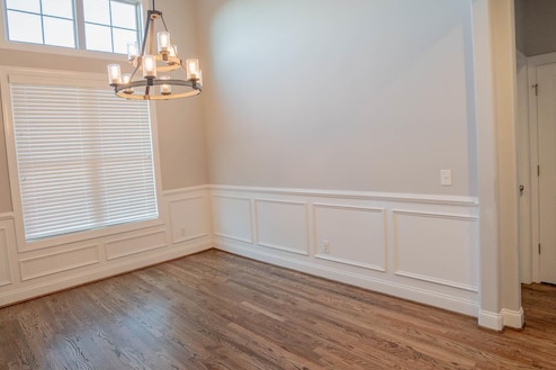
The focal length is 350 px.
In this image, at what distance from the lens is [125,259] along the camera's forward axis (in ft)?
14.3

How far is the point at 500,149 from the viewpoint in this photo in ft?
8.94

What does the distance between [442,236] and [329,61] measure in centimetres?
193

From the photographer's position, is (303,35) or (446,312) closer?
(446,312)

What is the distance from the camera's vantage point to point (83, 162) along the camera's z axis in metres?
3.95

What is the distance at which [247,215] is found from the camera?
15.4ft

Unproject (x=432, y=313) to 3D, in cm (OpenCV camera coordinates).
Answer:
(127, 105, 311)

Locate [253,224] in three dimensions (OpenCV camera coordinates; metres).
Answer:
(-0.33, 0.50, 4.60)

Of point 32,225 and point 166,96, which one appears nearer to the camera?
point 166,96

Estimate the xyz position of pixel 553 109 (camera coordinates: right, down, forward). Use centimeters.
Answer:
(254, -71, 349)

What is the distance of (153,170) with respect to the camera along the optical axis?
4.59m

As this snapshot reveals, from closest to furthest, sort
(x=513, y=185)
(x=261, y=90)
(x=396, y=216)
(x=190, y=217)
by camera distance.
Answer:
(x=513, y=185) < (x=396, y=216) < (x=261, y=90) < (x=190, y=217)

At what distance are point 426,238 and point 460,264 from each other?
12.4 inches

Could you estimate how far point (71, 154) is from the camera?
12.6 ft

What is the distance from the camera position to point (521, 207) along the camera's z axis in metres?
3.70

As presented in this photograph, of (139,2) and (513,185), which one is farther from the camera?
(139,2)

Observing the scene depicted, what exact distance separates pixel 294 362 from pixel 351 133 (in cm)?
209

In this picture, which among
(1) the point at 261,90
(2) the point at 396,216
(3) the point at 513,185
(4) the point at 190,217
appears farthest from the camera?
(4) the point at 190,217

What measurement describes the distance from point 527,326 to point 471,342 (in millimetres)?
556

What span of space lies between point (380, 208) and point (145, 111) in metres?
3.12

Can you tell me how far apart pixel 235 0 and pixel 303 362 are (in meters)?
4.09

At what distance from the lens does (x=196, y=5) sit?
4.89 metres

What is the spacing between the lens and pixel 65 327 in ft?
9.77
